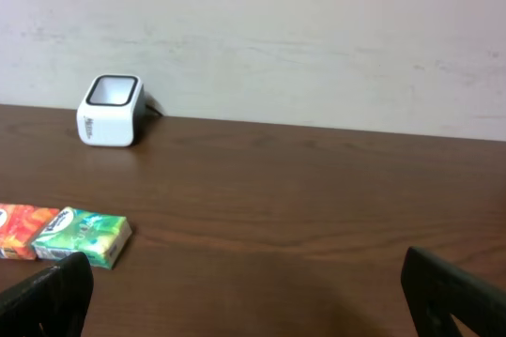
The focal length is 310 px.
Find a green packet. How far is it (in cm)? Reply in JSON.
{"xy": [90, 233], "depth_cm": 28.6}
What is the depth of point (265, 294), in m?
0.27
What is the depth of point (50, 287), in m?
0.07
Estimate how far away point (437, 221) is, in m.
0.37
